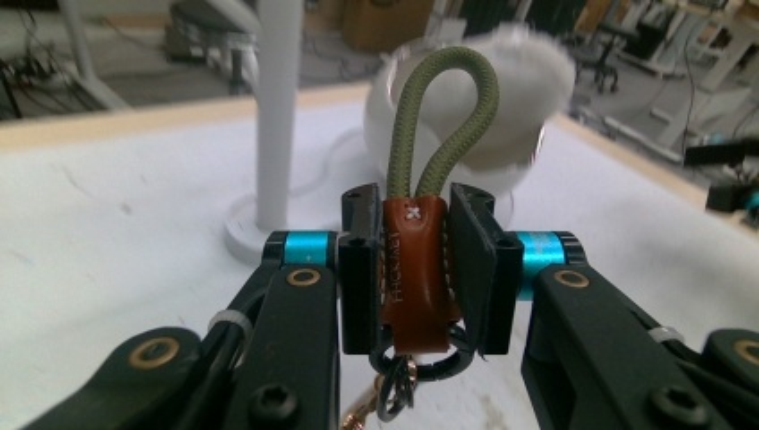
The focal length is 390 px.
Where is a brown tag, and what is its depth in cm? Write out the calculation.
Pixel: (419, 309)
Opposite edges: (413, 200), (422, 352)
Apparent size = sqrt((422 - 413)**2 + (352 - 200)**2) = 152 px
Actual size ~ 3.7 cm
Depth = focal length * actual size / apparent size = 390 * 3.7 / 152 = 9.5 cm
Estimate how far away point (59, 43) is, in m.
1.651
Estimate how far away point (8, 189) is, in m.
0.253
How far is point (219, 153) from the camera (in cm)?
33.0
